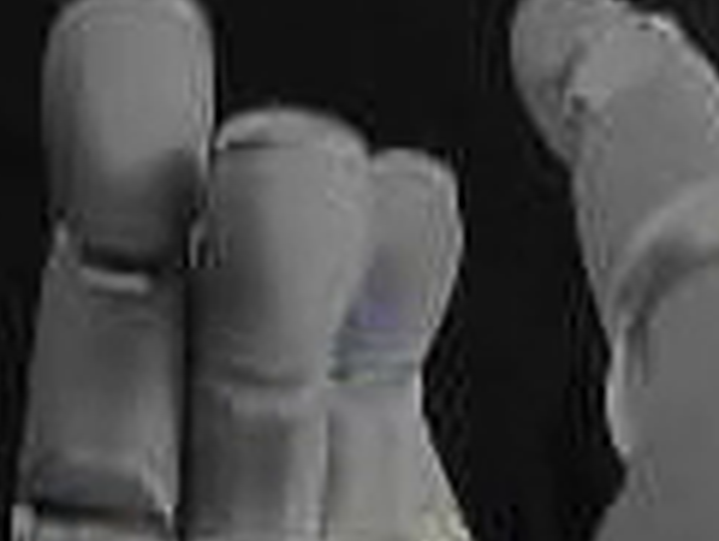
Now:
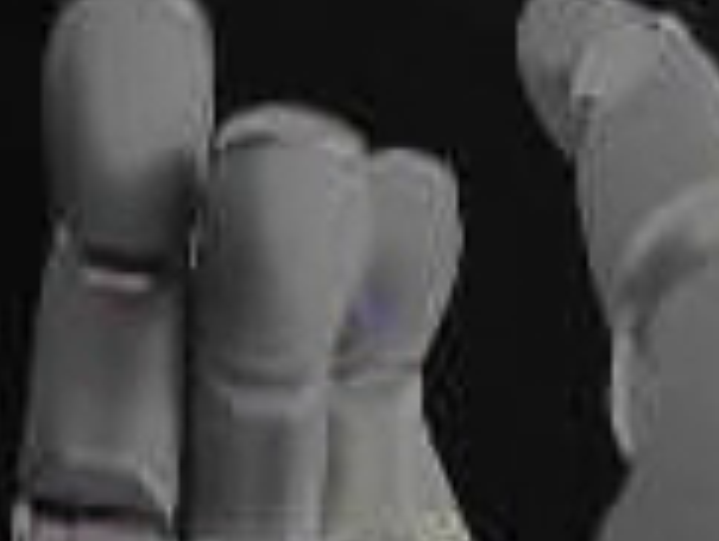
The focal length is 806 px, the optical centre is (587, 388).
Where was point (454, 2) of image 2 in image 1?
out of view
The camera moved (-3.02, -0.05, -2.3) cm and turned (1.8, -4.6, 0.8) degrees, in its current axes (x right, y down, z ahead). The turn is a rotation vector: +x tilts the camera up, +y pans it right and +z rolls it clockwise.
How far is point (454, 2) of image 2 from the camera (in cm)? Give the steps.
Same point in image 1: out of view, so can't triangulate
Depth ≈ 73.4 cm
